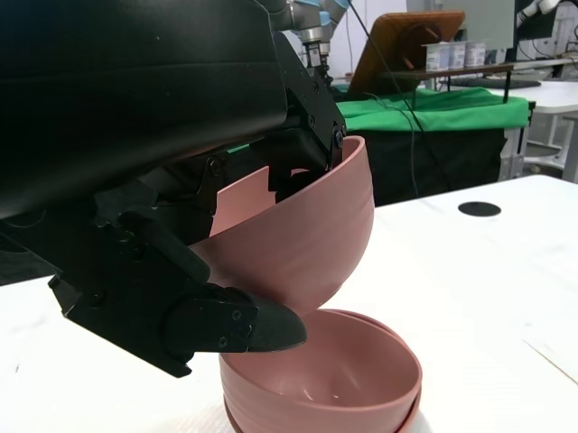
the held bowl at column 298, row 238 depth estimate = 12.9 cm
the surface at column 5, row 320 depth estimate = 40.6 cm
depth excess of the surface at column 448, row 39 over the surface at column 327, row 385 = 71.9 cm
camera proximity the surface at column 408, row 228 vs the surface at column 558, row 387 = the surface at column 558, row 387
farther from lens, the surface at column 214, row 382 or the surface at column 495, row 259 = the surface at column 495, row 259
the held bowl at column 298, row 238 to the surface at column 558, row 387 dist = 25.4 cm
